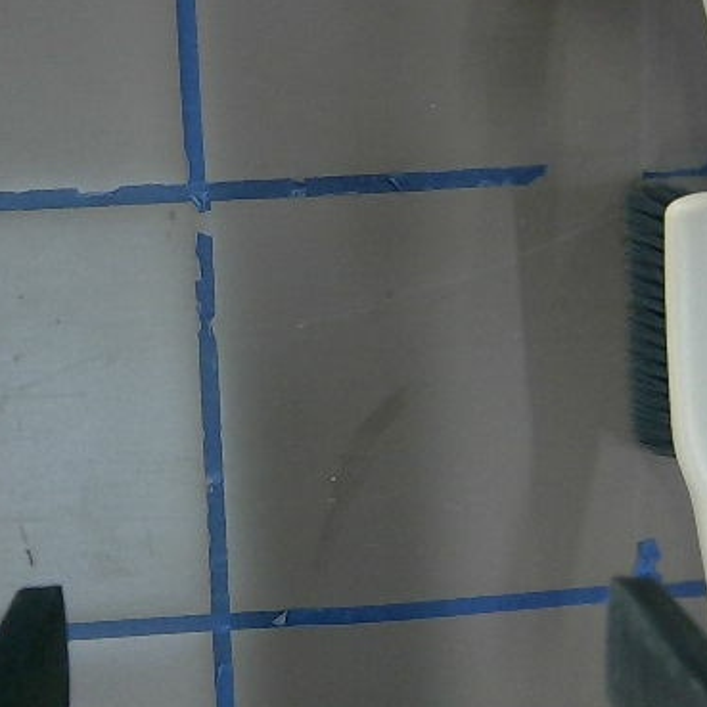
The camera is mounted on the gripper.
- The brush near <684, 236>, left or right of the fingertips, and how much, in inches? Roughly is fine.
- 7 inches to the right.
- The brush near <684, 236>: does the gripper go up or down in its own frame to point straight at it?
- Up.
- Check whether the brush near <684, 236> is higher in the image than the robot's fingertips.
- Yes.
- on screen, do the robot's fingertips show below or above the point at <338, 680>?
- Above.
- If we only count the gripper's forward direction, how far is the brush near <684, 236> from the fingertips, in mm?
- Roughly 270 millimetres.
